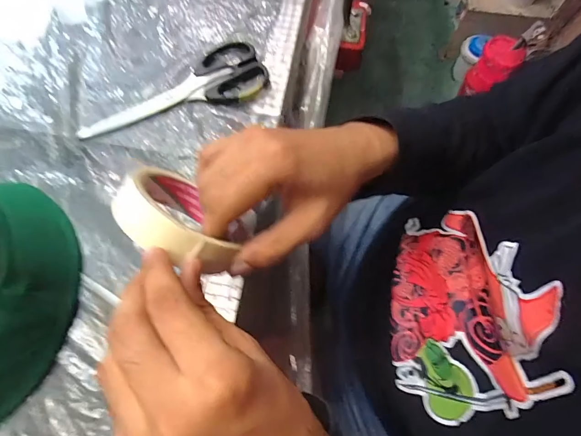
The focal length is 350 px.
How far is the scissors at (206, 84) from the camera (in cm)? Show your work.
Opposite edges: (82, 139), (248, 42)
Actual span across the view ≈ 20.5 cm
Span in the image = sqrt((248 - 82)^2 + (139 - 42)^2) = 192 px
Distance = focal length * actual span / span in the image = 350 * 20.5 / 192 = 37.4 cm
